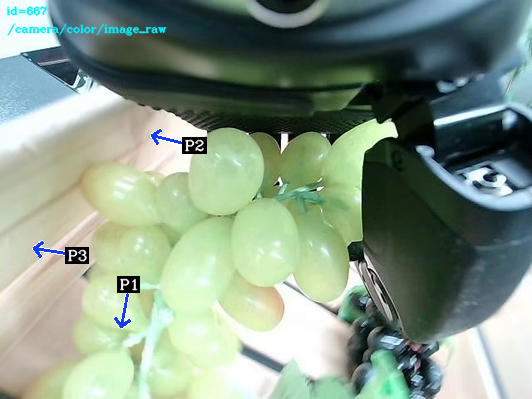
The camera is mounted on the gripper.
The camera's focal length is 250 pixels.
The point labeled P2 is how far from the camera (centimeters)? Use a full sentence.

The camera depth at the point labeled P2 is 13.1 cm.

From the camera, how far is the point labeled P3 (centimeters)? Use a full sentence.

The camera sees the point labeled P3 at a depth of 9.1 cm.

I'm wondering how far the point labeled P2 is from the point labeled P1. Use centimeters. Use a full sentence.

A string stretched from the point labeled P1 to the point labeled P2 would measure 9.0 cm.

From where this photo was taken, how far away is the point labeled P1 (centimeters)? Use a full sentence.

In this image, the depth of the point labeled P1 is roughly 9.3 cm.

